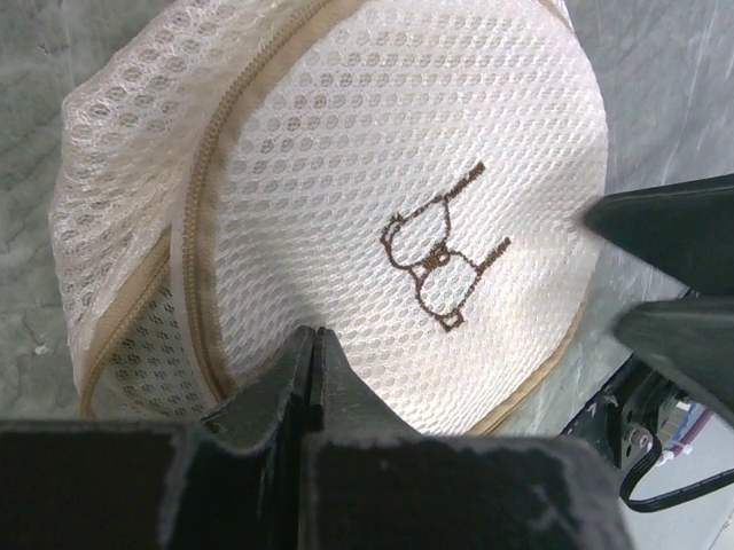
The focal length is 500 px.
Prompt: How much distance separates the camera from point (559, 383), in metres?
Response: about 0.273m

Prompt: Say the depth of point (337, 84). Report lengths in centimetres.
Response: about 10.4cm

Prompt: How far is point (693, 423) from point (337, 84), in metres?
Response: about 0.471m

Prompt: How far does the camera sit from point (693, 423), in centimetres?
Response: about 43.9cm

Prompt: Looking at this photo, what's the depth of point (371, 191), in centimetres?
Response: about 12.5cm

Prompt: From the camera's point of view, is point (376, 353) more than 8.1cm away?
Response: yes

